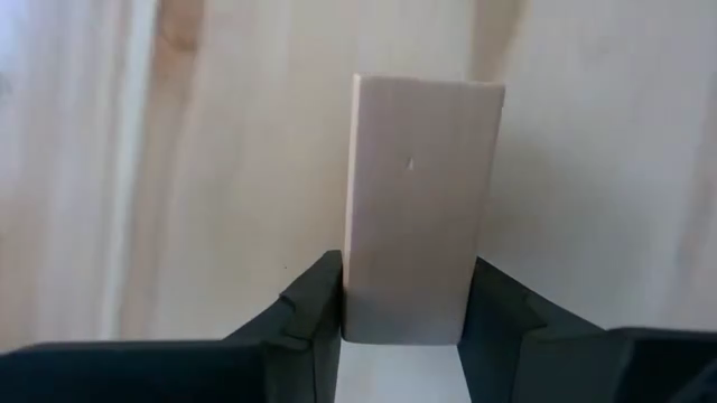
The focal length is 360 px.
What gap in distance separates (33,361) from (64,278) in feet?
0.372

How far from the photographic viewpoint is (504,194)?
11.7 cm

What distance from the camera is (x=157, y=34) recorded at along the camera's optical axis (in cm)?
11.8

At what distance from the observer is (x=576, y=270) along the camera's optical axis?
0.118 metres

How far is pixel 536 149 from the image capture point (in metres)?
0.116

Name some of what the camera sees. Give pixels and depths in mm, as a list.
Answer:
- plain light-wood rectangular block (417, 207): 77 mm

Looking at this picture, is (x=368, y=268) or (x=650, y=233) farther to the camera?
(x=650, y=233)

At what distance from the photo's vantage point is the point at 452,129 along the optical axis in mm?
72

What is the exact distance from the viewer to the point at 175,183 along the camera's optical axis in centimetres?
12.1

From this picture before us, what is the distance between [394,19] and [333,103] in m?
0.033

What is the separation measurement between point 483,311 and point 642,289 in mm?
80

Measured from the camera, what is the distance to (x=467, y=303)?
8.3 cm

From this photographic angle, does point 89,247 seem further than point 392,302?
Yes

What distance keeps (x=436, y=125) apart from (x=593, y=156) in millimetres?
74

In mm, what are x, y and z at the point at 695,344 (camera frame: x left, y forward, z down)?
(-33, 36, 14)

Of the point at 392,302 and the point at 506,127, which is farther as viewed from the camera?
the point at 506,127

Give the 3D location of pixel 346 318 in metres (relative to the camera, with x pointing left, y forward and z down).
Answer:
(0.003, 0.085, 0.027)

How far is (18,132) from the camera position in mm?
121
